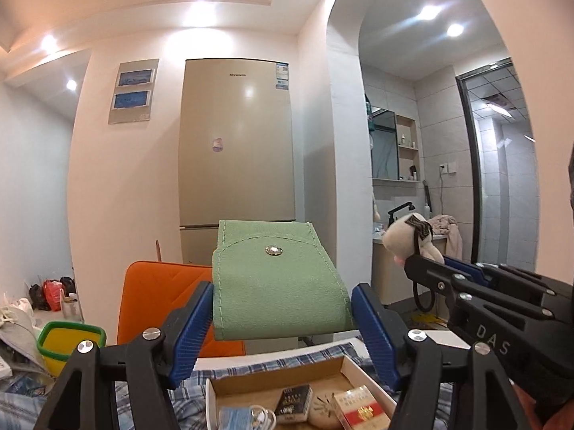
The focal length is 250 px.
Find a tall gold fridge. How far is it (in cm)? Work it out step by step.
Pixel: (237, 139)
Opposite edges: (177, 162), (293, 158)
Size in the image = √((293 - 177)² + (162 - 158)²) = 116 px
Physical size ≈ 51.9 cm
Distance from the camera = focal length × physical size / size in the image = 250 × 51.9 / 116 = 111.9 cm
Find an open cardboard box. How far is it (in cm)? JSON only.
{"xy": [346, 366], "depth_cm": 36.4}
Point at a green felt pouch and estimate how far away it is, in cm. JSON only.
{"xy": [278, 286], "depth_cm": 12.3}
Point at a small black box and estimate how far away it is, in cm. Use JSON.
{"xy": [292, 398], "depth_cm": 28.5}
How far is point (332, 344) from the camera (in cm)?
49.5
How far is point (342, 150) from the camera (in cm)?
126.2
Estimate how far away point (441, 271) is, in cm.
12.8
